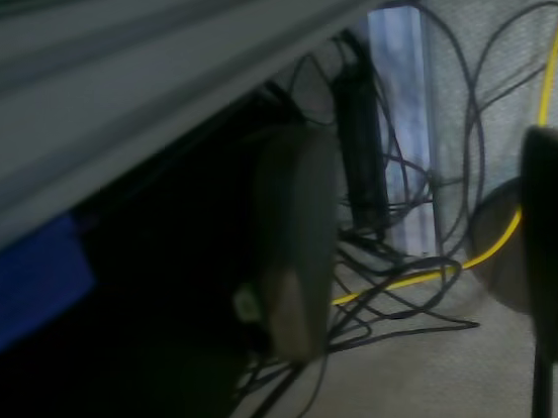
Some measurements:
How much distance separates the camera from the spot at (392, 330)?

85.8 centimeters

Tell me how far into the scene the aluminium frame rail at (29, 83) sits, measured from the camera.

19.0 centimeters

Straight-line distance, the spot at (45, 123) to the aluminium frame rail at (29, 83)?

1.3 centimeters

